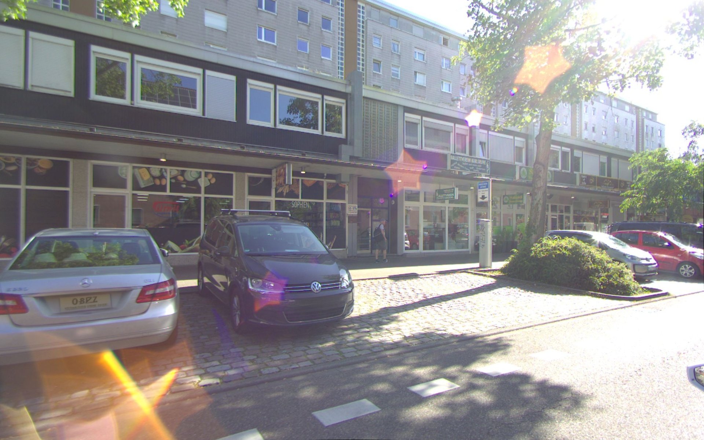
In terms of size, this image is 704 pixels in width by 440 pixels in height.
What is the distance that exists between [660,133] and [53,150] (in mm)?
102723

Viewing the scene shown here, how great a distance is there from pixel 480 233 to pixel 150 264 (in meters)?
11.7

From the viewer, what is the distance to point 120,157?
36.3ft

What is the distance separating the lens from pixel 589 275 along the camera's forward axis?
933cm

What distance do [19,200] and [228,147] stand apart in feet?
18.7

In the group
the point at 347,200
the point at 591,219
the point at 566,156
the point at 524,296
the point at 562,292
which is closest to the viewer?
the point at 524,296

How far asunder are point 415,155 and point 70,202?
43.5 ft

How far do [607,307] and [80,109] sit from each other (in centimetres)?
1440

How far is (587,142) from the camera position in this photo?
24816mm

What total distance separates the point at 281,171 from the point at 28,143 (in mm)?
6903

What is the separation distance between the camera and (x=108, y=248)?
171 inches

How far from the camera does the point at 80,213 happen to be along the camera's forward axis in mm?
10560

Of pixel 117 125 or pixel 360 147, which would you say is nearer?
pixel 117 125

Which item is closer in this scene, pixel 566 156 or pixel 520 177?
pixel 520 177

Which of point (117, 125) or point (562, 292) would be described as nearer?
point (562, 292)

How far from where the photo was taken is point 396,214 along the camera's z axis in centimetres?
1657

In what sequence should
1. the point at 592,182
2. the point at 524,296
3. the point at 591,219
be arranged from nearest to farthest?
1. the point at 524,296
2. the point at 592,182
3. the point at 591,219

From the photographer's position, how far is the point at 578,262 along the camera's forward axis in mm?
9640

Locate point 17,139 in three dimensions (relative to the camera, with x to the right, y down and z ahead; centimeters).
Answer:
(-917, -216, 981)

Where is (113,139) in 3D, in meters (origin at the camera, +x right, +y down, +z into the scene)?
(-6.46, -2.15, 9.65)

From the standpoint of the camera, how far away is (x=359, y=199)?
18579mm

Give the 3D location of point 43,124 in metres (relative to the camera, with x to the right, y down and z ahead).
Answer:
(-7.33, -2.23, 8.50)

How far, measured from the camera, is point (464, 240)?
19.5 metres
